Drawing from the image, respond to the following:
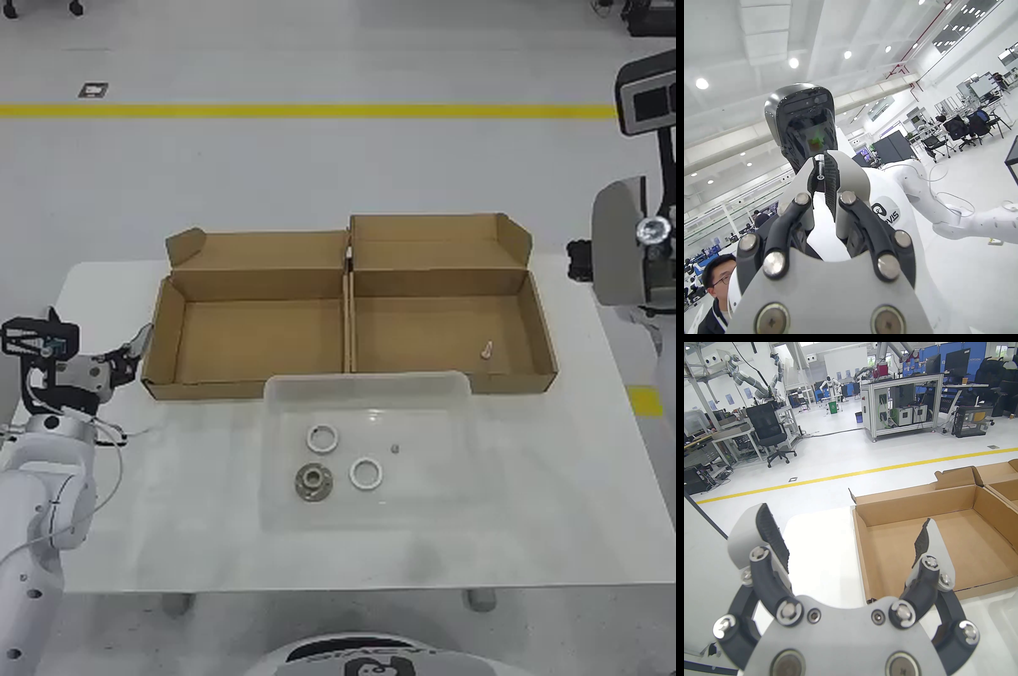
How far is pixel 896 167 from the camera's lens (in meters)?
0.474

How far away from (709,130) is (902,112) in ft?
21.152

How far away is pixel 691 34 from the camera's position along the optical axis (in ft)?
6.078

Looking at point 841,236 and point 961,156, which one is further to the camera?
point 961,156

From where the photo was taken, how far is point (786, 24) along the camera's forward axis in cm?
260.9

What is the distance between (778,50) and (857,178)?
420.0 cm

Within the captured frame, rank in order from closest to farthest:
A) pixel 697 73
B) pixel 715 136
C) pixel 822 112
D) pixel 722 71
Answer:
pixel 822 112 → pixel 697 73 → pixel 722 71 → pixel 715 136

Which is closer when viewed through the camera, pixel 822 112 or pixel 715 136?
pixel 822 112

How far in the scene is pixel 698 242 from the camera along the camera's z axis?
449.1 cm

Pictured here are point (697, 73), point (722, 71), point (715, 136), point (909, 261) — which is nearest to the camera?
point (909, 261)

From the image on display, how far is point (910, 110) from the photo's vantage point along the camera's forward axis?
5976 millimetres

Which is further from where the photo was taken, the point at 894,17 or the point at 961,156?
the point at 894,17

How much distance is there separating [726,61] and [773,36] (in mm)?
1082

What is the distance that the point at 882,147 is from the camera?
395.8 centimetres

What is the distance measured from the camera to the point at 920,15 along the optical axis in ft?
13.757

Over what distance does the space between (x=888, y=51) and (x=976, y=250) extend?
235.56 inches

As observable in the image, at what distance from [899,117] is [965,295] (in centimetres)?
585.4

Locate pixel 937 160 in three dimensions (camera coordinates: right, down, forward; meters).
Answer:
(1.903, -0.148, 3.541)

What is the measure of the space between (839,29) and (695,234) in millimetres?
7744

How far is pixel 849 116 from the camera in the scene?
6128 mm

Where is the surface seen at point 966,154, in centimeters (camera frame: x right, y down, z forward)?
(226.9, -25.4, 313.8)

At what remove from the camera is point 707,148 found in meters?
3.648

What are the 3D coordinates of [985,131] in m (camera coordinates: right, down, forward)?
(2.073, -0.538, 2.416)
